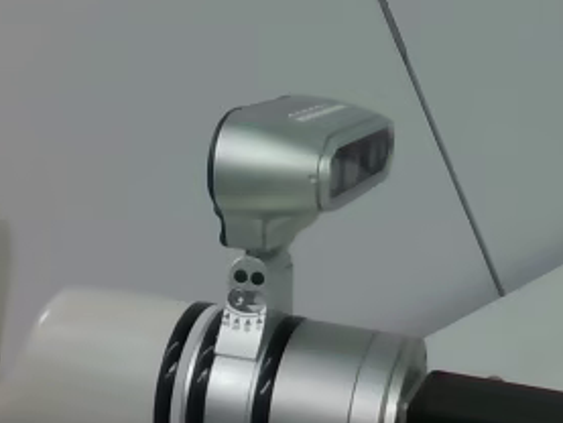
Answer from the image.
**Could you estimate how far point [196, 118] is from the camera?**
77.7 centimeters.

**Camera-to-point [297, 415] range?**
41.0 centimeters.

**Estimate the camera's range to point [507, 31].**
80.8 centimeters.

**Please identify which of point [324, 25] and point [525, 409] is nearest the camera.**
Point [525, 409].

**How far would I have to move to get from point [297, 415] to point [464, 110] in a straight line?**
44.1 centimeters.

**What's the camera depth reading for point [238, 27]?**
77.0 centimeters.

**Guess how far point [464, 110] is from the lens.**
81.4 centimeters.

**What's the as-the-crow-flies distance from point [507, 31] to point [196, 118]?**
21.5 centimeters.

